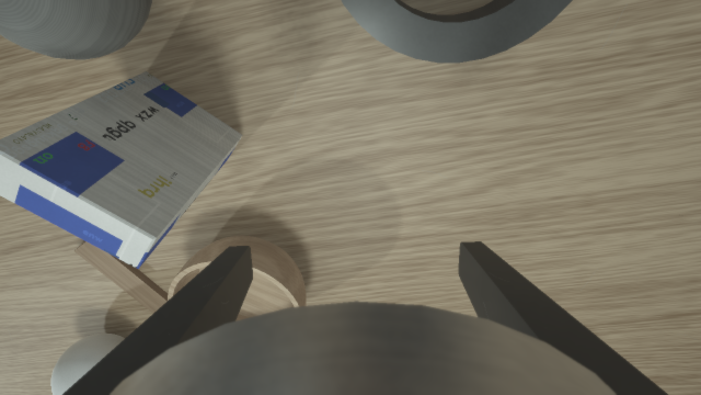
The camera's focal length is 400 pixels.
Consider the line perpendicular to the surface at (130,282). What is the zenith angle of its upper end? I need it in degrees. about 0°
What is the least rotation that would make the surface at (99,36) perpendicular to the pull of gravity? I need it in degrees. about 63°
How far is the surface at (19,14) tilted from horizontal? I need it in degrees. about 23°
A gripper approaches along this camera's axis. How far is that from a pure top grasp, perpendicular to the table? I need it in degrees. about 32°
